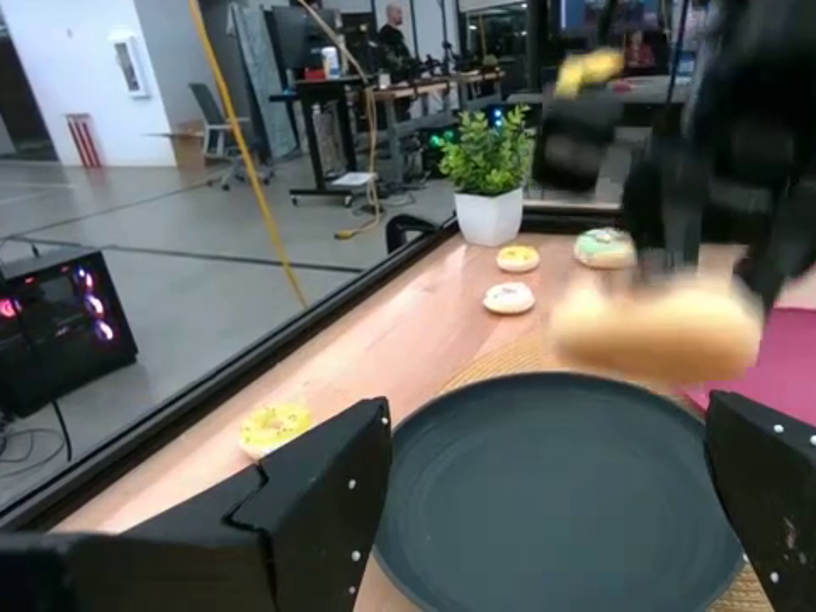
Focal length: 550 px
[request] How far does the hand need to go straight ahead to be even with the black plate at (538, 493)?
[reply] Estimated 154 millimetres.
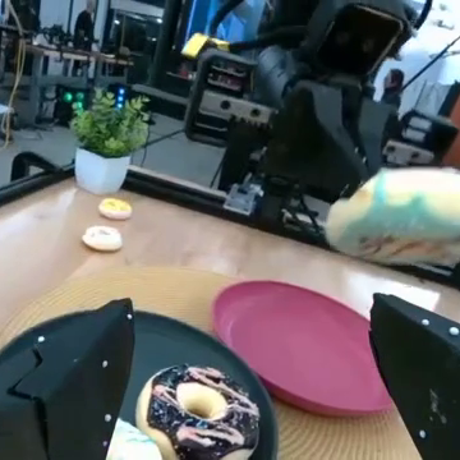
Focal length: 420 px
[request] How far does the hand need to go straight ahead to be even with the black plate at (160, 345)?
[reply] Estimated 203 millimetres.
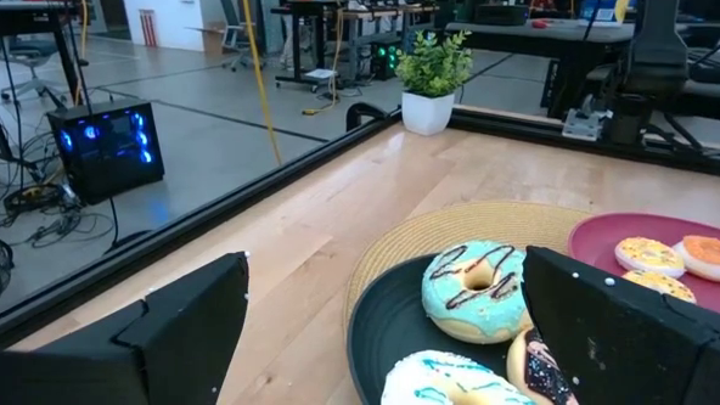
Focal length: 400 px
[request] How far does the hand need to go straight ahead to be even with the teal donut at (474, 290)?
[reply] Estimated 145 millimetres.
